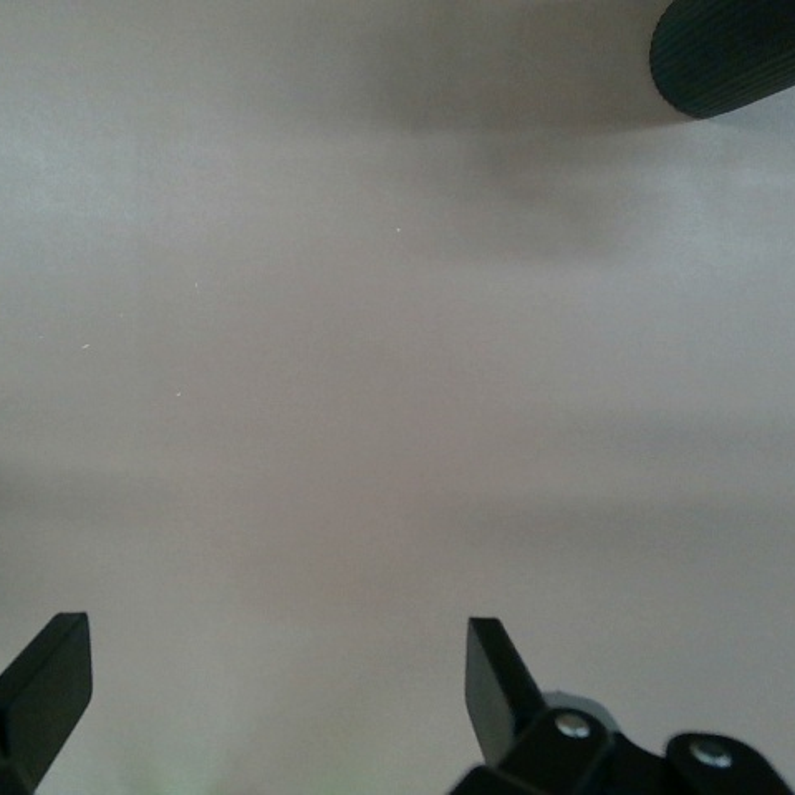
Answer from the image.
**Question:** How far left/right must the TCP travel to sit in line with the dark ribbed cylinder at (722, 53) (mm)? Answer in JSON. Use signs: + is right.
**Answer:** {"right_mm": 254}

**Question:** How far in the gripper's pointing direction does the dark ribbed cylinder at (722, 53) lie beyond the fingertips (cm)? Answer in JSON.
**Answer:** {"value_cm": 25.1}

